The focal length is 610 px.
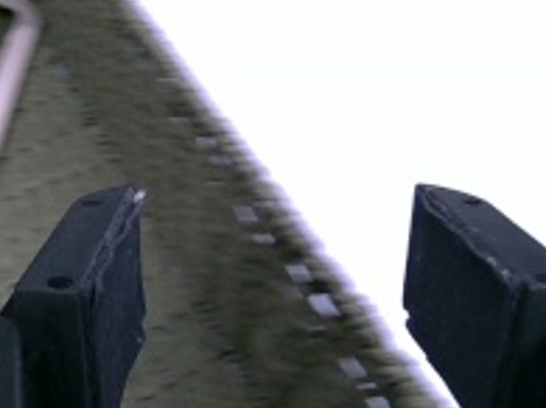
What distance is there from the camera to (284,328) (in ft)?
0.620

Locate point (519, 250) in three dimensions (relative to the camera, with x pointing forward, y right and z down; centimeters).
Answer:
(8.8, 3.5, 0.7)

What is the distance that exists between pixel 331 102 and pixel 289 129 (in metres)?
0.034

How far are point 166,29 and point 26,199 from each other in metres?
0.147

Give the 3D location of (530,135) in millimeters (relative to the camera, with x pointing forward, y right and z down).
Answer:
(359, 147, -39)

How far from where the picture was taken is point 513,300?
0.080 m

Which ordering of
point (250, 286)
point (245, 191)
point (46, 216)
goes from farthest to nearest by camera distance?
point (46, 216) > point (250, 286) > point (245, 191)

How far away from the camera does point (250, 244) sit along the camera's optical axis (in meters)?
0.187

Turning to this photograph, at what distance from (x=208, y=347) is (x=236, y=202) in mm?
96

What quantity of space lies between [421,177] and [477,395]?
0.251 metres

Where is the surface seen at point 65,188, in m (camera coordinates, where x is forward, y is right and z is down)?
(0.294, -0.102, -0.007)

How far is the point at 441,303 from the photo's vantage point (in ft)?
0.325

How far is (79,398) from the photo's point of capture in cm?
7.8

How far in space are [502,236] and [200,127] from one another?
0.372 feet

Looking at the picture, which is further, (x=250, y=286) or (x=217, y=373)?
(x=217, y=373)

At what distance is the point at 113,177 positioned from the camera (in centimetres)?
30.1

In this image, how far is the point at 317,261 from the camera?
156 millimetres

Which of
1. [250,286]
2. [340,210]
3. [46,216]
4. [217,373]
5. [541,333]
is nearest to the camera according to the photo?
[541,333]

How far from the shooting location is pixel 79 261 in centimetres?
8.2

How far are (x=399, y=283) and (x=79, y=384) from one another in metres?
0.232

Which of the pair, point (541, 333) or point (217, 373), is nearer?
point (541, 333)

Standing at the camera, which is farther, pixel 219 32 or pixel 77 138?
pixel 219 32

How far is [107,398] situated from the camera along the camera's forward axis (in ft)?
0.270
